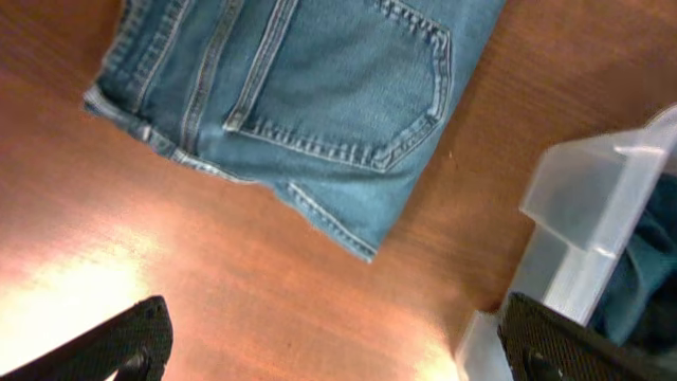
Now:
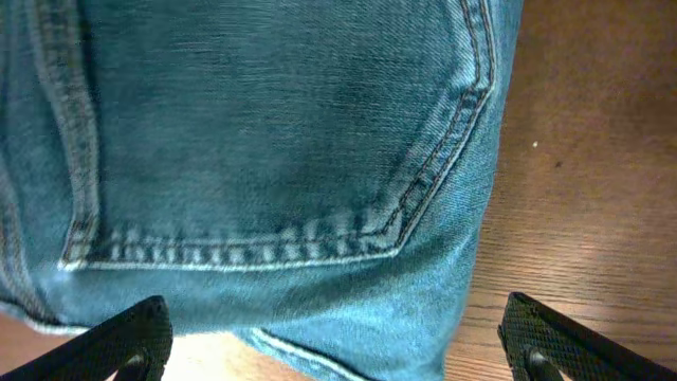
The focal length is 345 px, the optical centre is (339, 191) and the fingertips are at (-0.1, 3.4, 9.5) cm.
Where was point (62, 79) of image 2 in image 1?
[266, 44]
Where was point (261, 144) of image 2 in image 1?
[347, 106]
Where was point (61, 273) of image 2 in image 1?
[221, 131]
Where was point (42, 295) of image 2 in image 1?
[197, 140]
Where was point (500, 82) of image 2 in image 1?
[444, 119]
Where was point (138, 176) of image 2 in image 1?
[282, 99]
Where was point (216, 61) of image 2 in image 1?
[339, 65]
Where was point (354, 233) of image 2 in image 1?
[370, 157]
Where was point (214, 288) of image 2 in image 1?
[298, 160]
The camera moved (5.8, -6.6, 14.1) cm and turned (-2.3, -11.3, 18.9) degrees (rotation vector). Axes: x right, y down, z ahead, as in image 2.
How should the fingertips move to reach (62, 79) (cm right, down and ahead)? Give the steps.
In image 1: (266, 44)
Lens distortion: small
Without the rotation = (266, 44) rotated by (2.3, 11.3, -18.9) degrees = (289, 53)
Disparity in x = 289 − 62 = 227 px
Pixels from centre = 289 − 339 = -50 px
Depth = (focal length × move right − pixels from centre × move ahead) ÷ disparity = (345 × 5.8 − (-50) × 14.1) ÷ 227 = (2001 − (-705)) ÷ 227 = 2706 ÷ 227 = 11.9 cm
Right of the camera ≈ -9.7 cm
Down from the camera ≈ -3.9 cm
From the fingertips = (right, down, depth) − fingertips = (-9.7, -3.9, 11.9) − (-0.1, 3.4, 9.5) = (-9.6, -7.3, 2.4) cm
Between the fingers? no
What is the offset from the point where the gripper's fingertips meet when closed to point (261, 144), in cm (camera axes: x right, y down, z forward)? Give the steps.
In image 1: (347, 106)
Lens distortion: small
Without the rotation = (347, 106) rotated by (2.3, 11.3, -18.9) degrees = (384, 81)
Disparity in x = 384 − 261 = 123 px
Pixels from centre = 384 − 339 = 45 px
Depth = (focal length × move right − pixels from centre × move ahead) ÷ disparity = (345 × 5.8 − 45 × 14.1) ÷ 123 = (2001 − 634.5) ÷ 123 = 1366.5 ÷ 123 = 11.1 cm
Right of the camera = (x − centre x) × depth ÷ focal length = (261 − 339) × 11.1 ÷ 345 = -2.5 cm
Down from the camera = (y − centre y) × depth ÷ focal length = (144 − 191) × 11.1 ÷ 345 = -1.5 cm
From the fingertips = (right, down, depth) − fingertips = (-2.5, -1.5, 11.1) − (-0.1, 3.4, 9.5) = (-2.4, -4.9, 1.6) cm
Between the fingers? no
